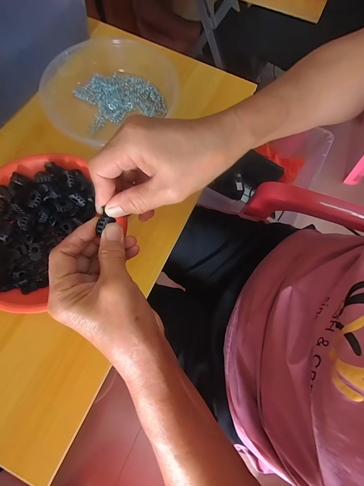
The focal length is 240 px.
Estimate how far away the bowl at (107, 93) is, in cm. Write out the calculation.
Edges: (38, 91), (178, 90)
Actual span ~ 21.1 cm
Apparent span = sqrt((178 - 38)**2 + (91 - 90)**2) = 140 px
Distance from the camera = focal length * actual span / apparent span = 240 * 21.1 / 140 = 36.2 cm
